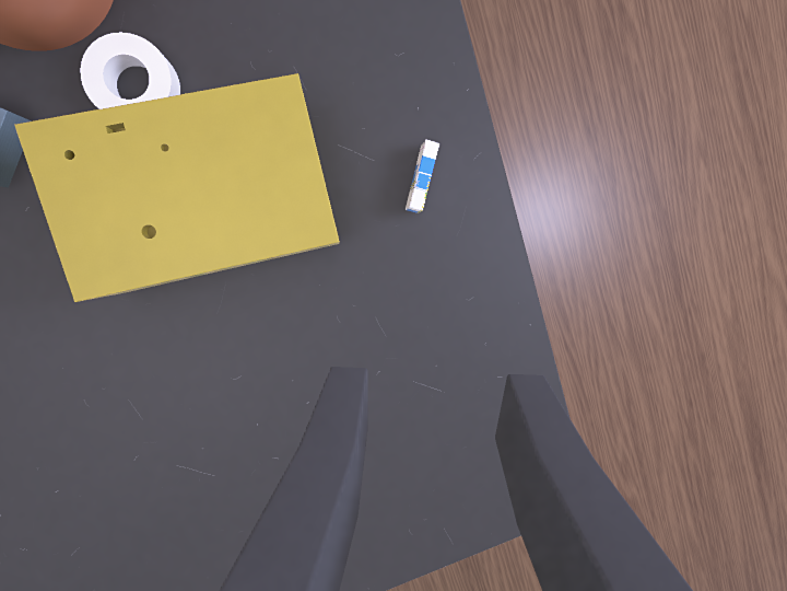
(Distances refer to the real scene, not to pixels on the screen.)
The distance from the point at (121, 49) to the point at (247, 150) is 0.133 metres.
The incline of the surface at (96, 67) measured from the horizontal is 0°.
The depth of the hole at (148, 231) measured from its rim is 0.009 metres.
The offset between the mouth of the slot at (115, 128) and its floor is 0.009 metres.
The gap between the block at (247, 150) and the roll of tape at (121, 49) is 0.007 metres.
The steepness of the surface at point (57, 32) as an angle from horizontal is 82°.
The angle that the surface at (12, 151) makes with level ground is 90°.
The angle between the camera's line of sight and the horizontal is 80°.
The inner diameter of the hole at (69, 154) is 0.006 metres.
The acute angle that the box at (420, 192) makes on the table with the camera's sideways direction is 76°.
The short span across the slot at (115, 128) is 0.005 metres.
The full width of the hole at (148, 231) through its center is 0.009 metres.
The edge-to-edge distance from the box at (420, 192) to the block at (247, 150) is 0.064 metres.
